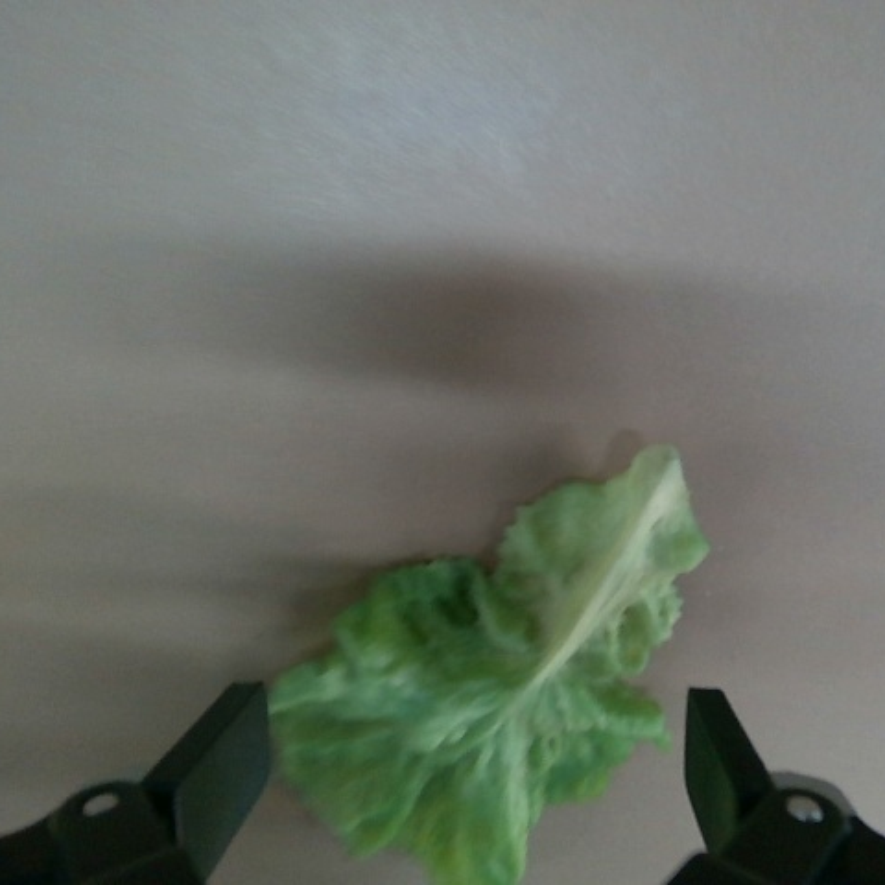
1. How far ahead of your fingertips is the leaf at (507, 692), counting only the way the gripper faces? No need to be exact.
6 cm.
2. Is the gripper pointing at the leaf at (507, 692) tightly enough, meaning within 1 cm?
No.
